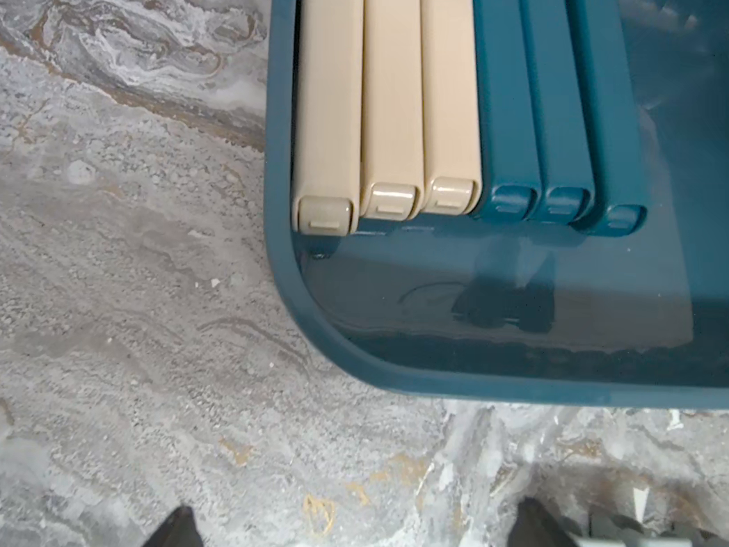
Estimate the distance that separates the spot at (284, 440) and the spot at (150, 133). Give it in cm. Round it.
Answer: I'd say 14 cm.
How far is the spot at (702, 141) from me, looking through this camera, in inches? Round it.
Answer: Approximately 11 in.
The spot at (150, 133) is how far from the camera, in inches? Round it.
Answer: Around 8 in.
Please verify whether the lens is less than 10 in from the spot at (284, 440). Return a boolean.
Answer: true
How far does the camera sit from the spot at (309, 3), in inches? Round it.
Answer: 7 in, roughly.
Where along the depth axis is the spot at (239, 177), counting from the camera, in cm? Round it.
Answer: 21 cm from the camera.
